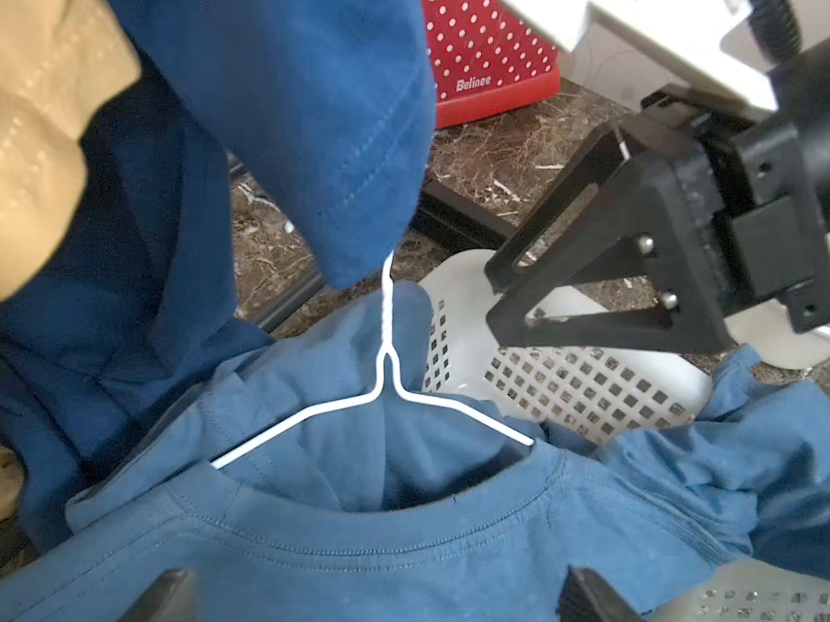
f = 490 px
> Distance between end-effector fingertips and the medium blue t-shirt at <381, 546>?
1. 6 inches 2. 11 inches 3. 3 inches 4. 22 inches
1. 6 inches
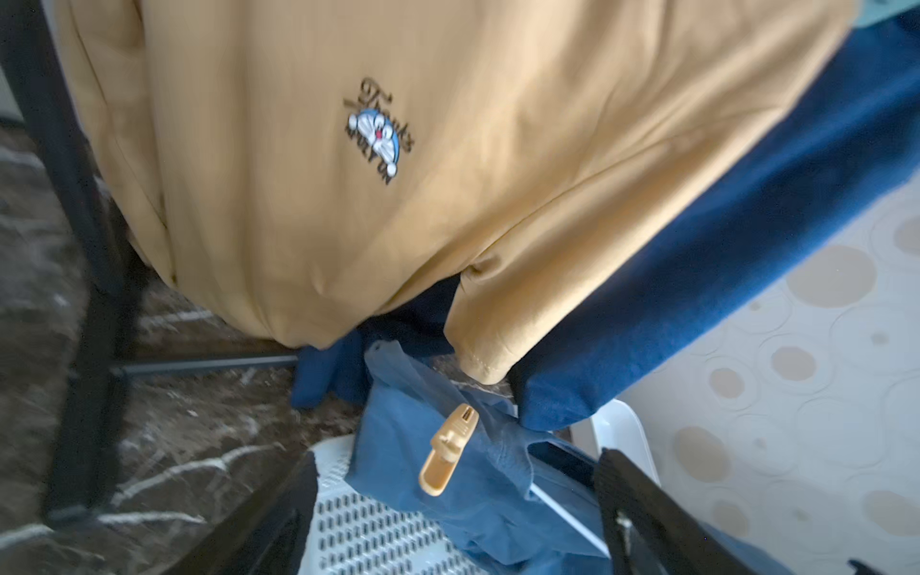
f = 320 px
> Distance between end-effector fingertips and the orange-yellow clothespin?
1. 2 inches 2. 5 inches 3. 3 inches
3. 3 inches
